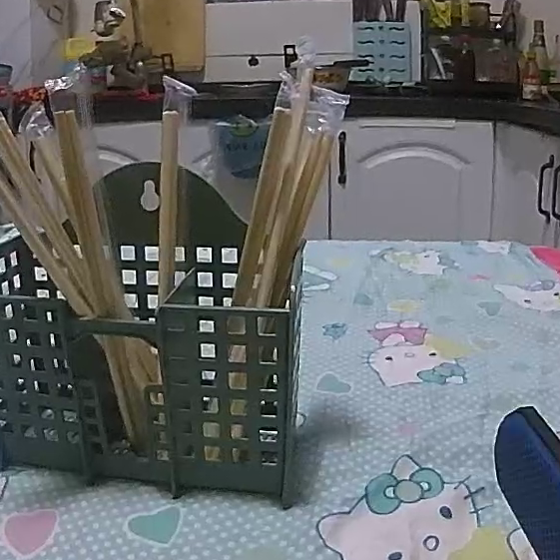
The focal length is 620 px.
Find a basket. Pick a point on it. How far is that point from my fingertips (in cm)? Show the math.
Where the fingertips would meet: pixel (252, 412), depth ≈ 12.9 cm
Basket: pixel (223, 405), depth ≈ 29.1 cm
Ahead = object depth - fingertip depth = 29.1 - 12.9 = 16.2 cm
Right of the fingertips ≈ -1.3 cm
Down from the fingertips ≈ 4.2 cm
Straight-line distance = √(ahead² + right² + down²) = √(16.2² + (-1.3)² + 4.2²) = 16.8 cm
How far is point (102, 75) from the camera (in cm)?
199.6
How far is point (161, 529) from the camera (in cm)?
27.5
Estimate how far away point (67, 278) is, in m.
0.286
